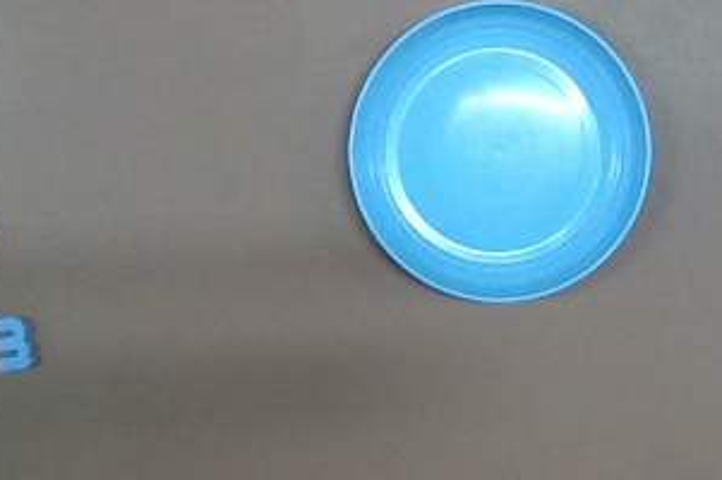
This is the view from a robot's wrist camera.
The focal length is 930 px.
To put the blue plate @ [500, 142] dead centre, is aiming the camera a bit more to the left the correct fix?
No
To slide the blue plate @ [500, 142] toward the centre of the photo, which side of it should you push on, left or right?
Right
